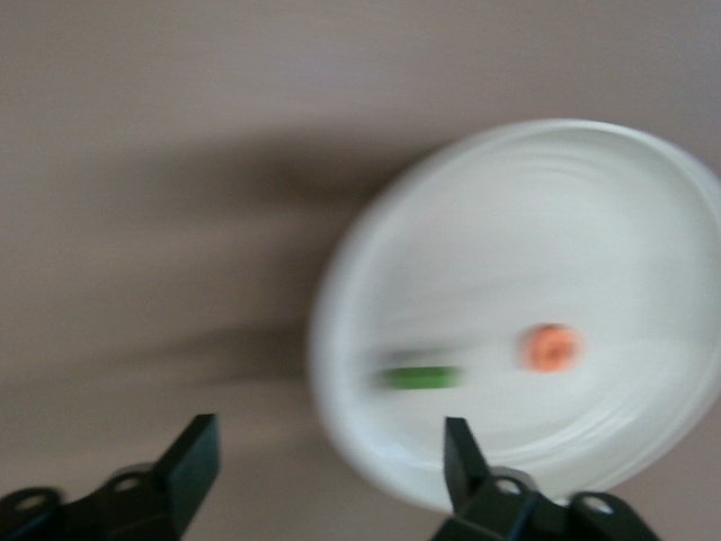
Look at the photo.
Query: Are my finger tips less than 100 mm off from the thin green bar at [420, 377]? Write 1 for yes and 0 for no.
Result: 1
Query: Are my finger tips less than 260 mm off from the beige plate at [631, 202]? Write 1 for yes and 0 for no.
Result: 1
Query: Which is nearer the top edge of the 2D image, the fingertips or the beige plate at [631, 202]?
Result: the beige plate at [631, 202]
